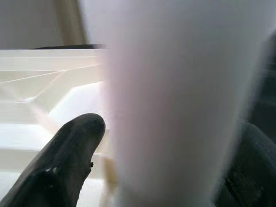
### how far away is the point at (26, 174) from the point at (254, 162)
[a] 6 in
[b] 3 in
[b] 3 in

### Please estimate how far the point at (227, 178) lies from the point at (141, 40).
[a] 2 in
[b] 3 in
[b] 3 in

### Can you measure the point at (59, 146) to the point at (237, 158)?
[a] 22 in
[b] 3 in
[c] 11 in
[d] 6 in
[b] 3 in

